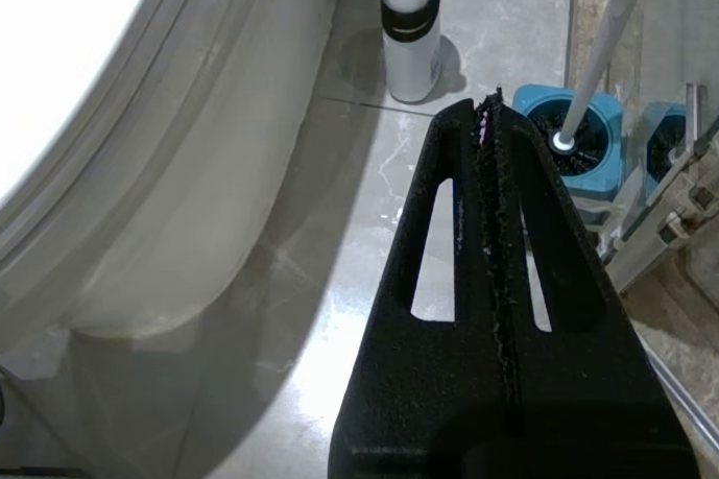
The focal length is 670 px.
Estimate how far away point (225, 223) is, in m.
0.665
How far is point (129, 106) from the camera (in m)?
0.346
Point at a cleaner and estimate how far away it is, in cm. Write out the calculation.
Position in the image: (410, 9)
Edge pixels: (380, 2), (440, 2)
Span in the image = 440 - 380 = 60 px
Actual span ~ 5.9 cm
Depth = focal length * actual span / span in the image = 670 * 5.9 / 60 = 65.9 cm
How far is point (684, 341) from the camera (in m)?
0.627
